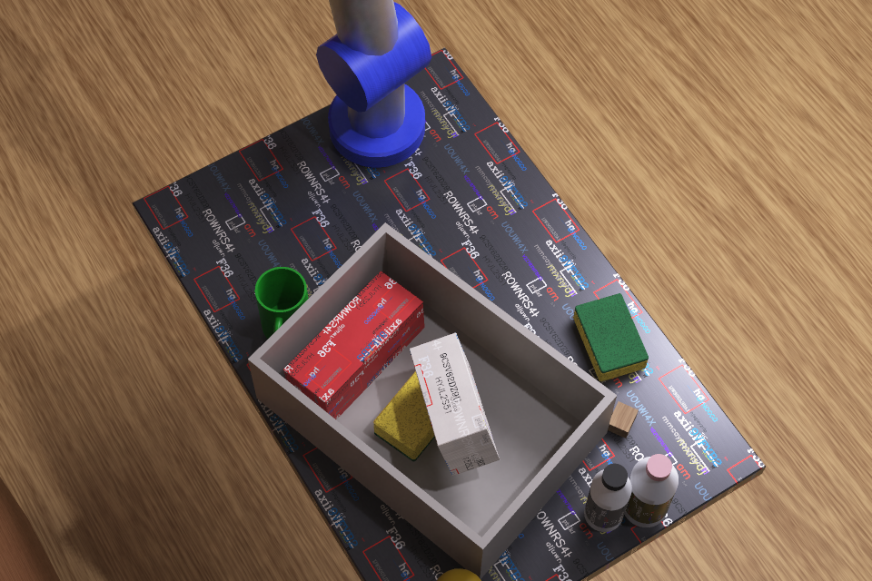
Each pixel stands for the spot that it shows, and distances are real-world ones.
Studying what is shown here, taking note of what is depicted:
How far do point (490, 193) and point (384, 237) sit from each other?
8.93 inches

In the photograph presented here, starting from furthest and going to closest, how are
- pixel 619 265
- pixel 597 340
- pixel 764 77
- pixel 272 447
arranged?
1. pixel 764 77
2. pixel 619 265
3. pixel 272 447
4. pixel 597 340

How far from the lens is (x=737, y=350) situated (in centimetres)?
298.1

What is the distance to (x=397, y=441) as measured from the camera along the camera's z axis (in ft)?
6.457

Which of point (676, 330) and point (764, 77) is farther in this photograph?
point (764, 77)

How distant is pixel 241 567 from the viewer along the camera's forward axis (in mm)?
2771

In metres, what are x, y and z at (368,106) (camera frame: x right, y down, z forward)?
(-0.090, -0.245, 2.057)

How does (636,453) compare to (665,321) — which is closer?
(636,453)

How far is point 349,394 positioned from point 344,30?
471 millimetres

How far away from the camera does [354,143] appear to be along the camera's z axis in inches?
85.79

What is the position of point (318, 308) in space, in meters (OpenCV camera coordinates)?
(-0.151, 0.023, 1.984)

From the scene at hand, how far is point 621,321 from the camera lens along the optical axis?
2053 millimetres

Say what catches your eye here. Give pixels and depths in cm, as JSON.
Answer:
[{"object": "block", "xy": [622, 419], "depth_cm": 200.0}, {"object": "sponge", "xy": [610, 337], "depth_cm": 204.3}]

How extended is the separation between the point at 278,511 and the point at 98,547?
328 mm

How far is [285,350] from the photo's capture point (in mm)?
1983

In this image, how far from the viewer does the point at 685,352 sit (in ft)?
9.772

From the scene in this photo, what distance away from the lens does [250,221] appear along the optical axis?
7.082 ft

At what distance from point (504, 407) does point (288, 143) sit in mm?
511
